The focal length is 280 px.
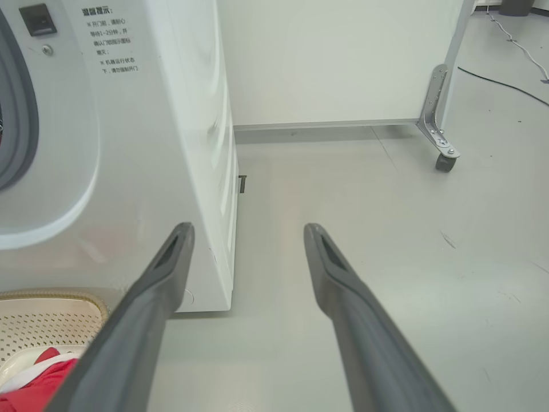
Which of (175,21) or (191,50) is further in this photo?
(191,50)

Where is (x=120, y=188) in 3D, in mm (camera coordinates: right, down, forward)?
(-157, -18, 271)

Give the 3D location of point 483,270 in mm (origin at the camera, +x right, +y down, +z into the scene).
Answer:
(391, 122, 572)

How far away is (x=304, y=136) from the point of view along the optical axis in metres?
0.971

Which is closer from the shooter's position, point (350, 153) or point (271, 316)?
point (271, 316)

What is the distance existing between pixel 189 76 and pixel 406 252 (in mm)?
534

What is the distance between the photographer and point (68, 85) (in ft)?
0.705

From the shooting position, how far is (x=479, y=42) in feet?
5.586

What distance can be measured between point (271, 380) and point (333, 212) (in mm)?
394

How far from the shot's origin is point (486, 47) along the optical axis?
1.619 m

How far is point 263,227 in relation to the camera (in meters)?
0.656

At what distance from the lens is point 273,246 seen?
61.3 cm

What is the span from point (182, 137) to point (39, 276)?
329 mm

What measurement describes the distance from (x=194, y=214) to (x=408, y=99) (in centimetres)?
77.2

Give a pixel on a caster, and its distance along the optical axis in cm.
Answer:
(443, 162), 79.7 cm

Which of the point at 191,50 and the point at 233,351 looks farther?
the point at 233,351

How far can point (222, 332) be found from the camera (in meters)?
0.468

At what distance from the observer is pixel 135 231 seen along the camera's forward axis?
31.6 cm
